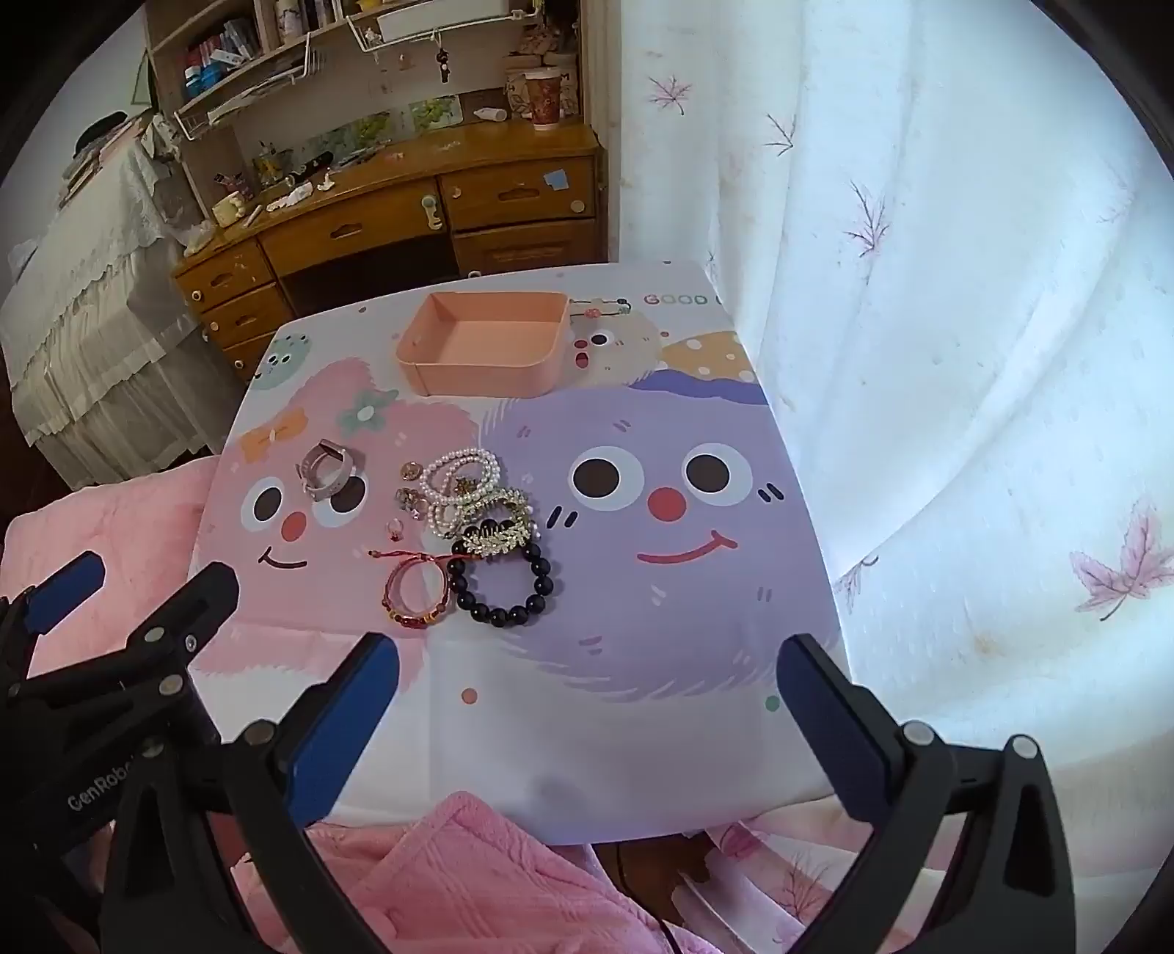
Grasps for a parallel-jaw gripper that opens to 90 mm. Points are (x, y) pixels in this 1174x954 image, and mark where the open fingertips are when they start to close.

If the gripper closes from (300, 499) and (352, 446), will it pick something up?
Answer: Yes

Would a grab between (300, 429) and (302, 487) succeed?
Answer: No

